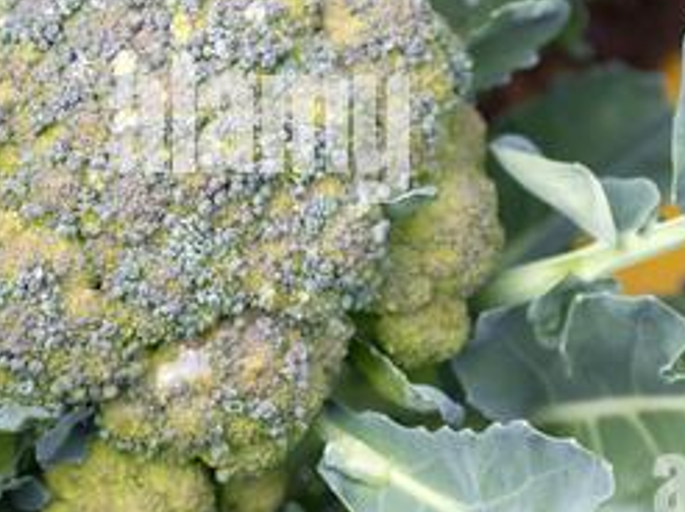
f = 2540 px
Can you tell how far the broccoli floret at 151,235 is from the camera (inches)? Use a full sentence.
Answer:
The distance from the camera to the broccoli floret at 151,235 is 22.0 inches.
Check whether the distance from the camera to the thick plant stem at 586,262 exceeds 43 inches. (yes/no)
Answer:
No
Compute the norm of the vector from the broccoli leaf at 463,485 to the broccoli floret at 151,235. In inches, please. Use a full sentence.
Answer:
The straight-line distance between the broccoli leaf at 463,485 and the broccoli floret at 151,235 is 3.4 inches.
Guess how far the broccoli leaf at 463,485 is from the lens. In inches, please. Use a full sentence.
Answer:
The estimated depth of the broccoli leaf at 463,485 from the camera is 21.7 inches.
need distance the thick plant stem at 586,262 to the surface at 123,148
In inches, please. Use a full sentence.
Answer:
The segment joining the thick plant stem at 586,262 and the surface at 123,148 has a length of 4.5 inches.
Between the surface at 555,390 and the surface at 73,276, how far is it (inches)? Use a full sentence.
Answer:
Taking depth into account, the surface at 73,276 and the surface at 555,390 are 4.9 inches apart.
